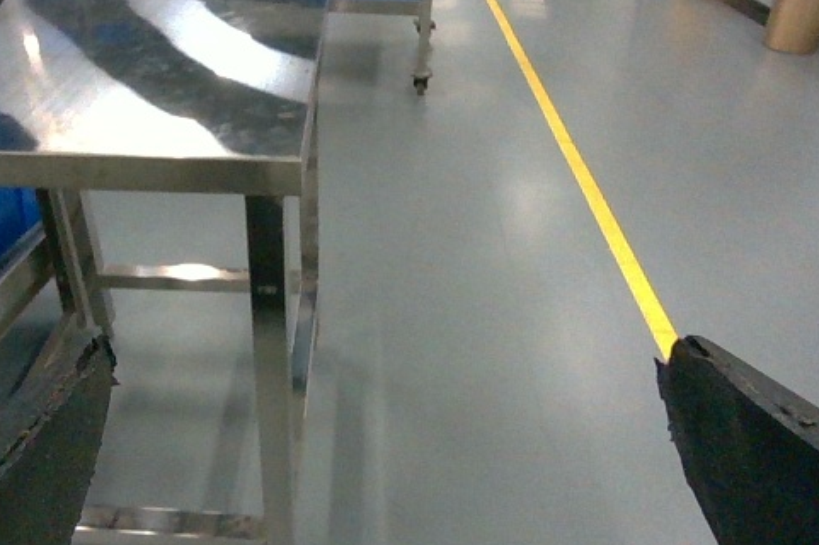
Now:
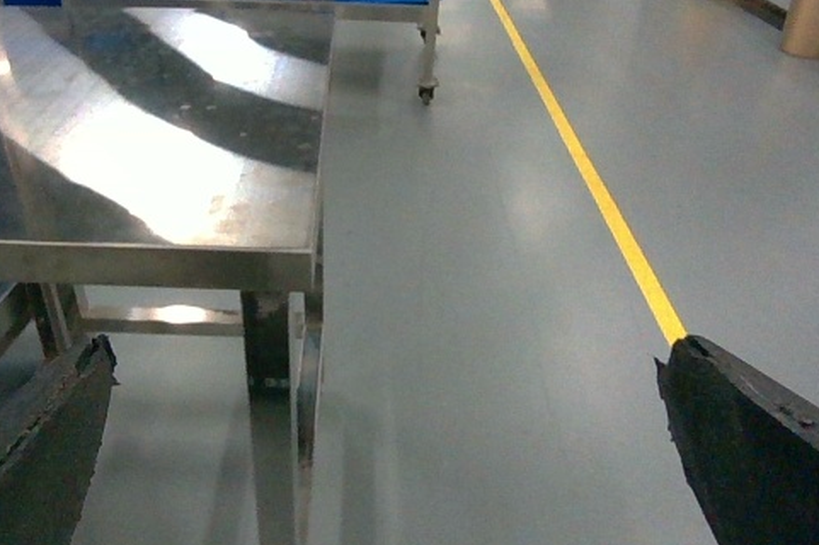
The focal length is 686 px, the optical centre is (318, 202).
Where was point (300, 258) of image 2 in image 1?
[294, 165]
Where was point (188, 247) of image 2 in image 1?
[203, 159]
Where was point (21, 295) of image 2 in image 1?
[42, 255]
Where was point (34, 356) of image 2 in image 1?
[53, 315]
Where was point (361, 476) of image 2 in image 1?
[353, 418]
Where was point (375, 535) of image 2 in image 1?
[364, 467]
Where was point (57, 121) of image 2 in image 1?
[90, 74]
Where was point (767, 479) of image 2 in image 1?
on the gripper
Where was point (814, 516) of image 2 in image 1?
on the gripper
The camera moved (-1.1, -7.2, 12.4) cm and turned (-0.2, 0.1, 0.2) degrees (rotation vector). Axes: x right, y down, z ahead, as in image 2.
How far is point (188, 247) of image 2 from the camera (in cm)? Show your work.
Match in image 1: (203, 159)
Lens distortion: small
Corrected for the turn = (203, 159) rotated by (0.2, -0.1, -0.2) degrees = (202, 157)
Disparity in y = 157 - 247 = -90 px
Pixels from centre = 157 - 202 = -45 px
Depth = (focal length · move down - pixels from centre · move ahead) / disparity = (686 · (-7.2) - (-45) · 12.4) / (-90) = (-4939.2 - (-558)) / (-90) = -4381.2 / (-90) = 48.7 cm
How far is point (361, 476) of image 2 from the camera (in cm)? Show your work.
Match in image 1: (353, 418)
Lens distortion: small
Corrected for the turn = (353, 418) rotated by (0.2, -0.1, -0.2) degrees = (353, 415)
Disparity in y = 415 - 476 = -61 px
Pixels from centre = 415 - 202 = 213 px
Depth = (focal length · move down - pixels from centre · move ahead) / disparity = (686 · (-7.2) - 213 · 12.4) / (-61) = (-4939.2 - 2641.2) / (-61) = -7580.4 / (-61) = 124.3 cm
